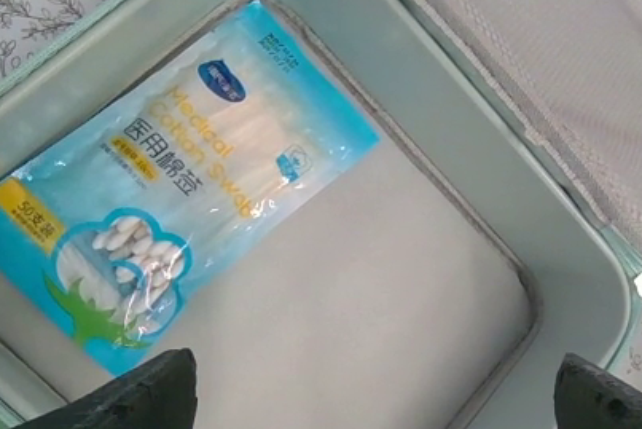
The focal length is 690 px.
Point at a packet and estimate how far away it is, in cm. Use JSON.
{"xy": [115, 224], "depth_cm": 29.5}
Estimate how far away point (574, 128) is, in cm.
30.7
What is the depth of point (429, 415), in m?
0.357
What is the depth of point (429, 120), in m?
0.339
